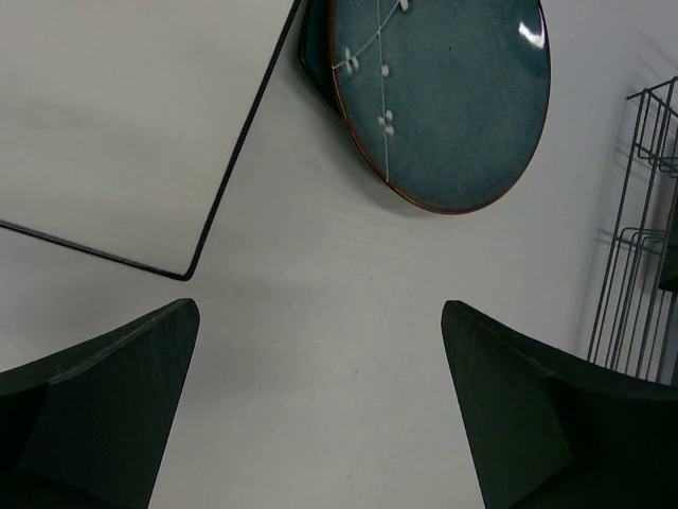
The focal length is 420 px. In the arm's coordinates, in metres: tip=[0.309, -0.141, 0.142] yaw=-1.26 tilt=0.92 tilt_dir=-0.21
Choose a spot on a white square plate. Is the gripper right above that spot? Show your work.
White square plate: at (117, 117)
Spot straight below the gripper: (211, 267)
Gap right in the image ≈ -0.050 m
Gap up in the image ≈ 0.084 m
Image right, in the arm's axes = (cos(yaw), sin(yaw)) = (cos(-1.26), sin(-1.26)) = (0.306, -0.952)
Image up, in the arm's axes = (-sin(yaw), cos(yaw)) = (0.952, 0.306)
Move = gap right * image right + gap up * image up = -0.050 * (0.306, -0.952) + 0.084 * (0.952, 0.306) = (0.065, 0.073) m
Target = tip + move = (0.309, -0.141) + (0.065, 0.073) = (0.374, -0.068) m
Length of the move = sqrt(0.065^2 + 0.073^2) = 0.098 m
Lined up (within 0.02 m)? 0.098 >= 0.02, so no
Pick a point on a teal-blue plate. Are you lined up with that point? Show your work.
Teal-blue plate: at (456, 95)
Spot straight below the gripper: (211, 267)
Gap right in the image ≈ 0.182 m
Gap up in the image ≈ 0.124 m
Image right, in the arm's axes = (cos(yaw), sin(yaw)) = (cos(-1.26), sin(-1.26)) = (0.306, -0.952)
Image up, in the arm's axes = (-sin(yaw), cos(yaw)) = (0.952, 0.306)
Move = gap right * image right + gap up * image up = 0.182 * (0.306, -0.952) + 0.124 * (0.952, 0.306) = (0.174, -0.135) m
Target = tip + move = (0.309, -0.141) + (0.174, -0.135) = (0.483, -0.276) m
Length of the move = sqrt(0.174^2 + (-0.135)^2) = 0.220 m
Lined up (within 0.02 m)? 0.220 >= 0.02, so no
